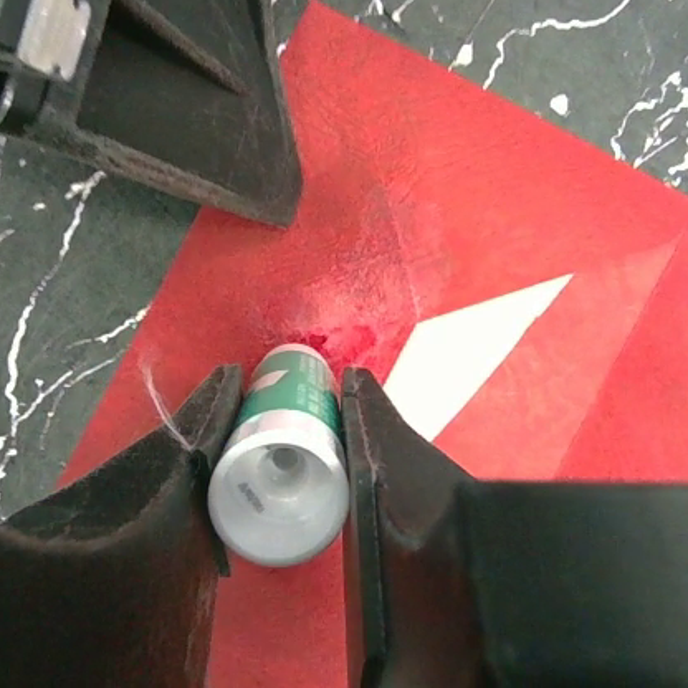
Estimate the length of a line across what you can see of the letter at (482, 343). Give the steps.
Real size: about 1.9 cm
Edges: (447, 313), (504, 361)
Size in pixels = sqrt((504 - 447)^2 + (361 - 313)^2) = 75 px
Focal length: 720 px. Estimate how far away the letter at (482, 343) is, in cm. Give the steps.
Depth = focal length * real size / size in pixels = 720 * 1.9 / 75 = 18.2 cm
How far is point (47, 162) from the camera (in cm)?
17.6
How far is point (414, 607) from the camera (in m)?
0.05
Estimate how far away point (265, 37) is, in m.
0.14
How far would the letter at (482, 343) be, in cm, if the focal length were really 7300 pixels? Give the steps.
Depth = focal length * real size / size in pixels = 7300 * 1.9 / 75 = 184.9 cm
